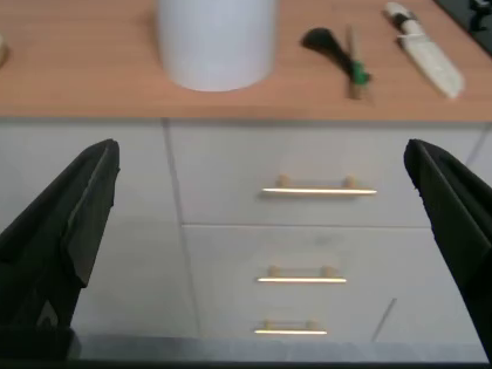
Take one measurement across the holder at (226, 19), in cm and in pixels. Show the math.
Actual size ≈ 12.1 cm
Endpoints: (157, 19), (275, 19)
Size in the image = 275 − 157 = 118 px
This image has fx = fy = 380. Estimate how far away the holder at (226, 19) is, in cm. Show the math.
Distance = focal length × actual size / size in the image = 380 × 12.1 / 118 = 39.0 cm
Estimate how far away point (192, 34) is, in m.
0.369
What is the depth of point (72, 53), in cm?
47.3
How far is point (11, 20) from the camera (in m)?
0.546
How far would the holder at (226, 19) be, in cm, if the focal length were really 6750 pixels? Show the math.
Distance = focal length × actual size / size in the image = 6750 × 12.1 / 118 = 692.2 cm
